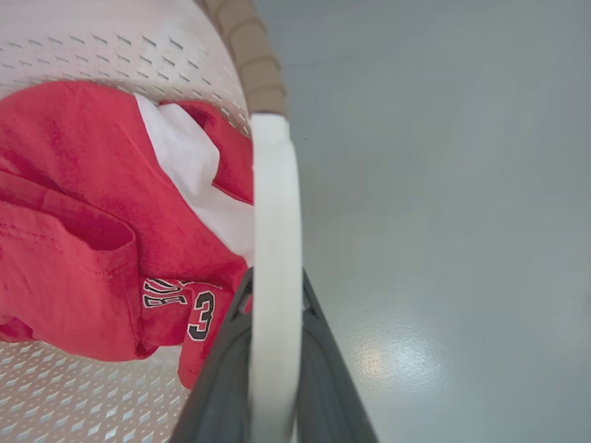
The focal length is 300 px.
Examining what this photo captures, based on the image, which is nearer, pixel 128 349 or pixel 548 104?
pixel 128 349

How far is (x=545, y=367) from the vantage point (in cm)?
22.9

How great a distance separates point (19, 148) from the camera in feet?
0.440

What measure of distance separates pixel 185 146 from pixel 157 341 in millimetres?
103

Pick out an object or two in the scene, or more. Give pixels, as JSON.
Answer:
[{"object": "white bar", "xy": [274, 184]}]

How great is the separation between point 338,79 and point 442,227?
0.432ft

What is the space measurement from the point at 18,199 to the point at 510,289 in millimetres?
312

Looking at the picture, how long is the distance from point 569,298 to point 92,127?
32.0 cm

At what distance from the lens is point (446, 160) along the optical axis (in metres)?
0.224

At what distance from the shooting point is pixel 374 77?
21.6 cm

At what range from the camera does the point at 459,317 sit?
0.777 ft

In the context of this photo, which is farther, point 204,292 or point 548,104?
point 548,104

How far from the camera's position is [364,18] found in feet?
0.683

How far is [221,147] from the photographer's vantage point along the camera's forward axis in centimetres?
14.6

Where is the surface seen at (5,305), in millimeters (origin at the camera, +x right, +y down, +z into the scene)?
(-152, 44, 142)

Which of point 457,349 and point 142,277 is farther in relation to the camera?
point 457,349

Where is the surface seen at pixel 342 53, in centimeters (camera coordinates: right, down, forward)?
(3.3, -11.8, 21.3)

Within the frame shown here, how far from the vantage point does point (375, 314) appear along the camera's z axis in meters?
0.242
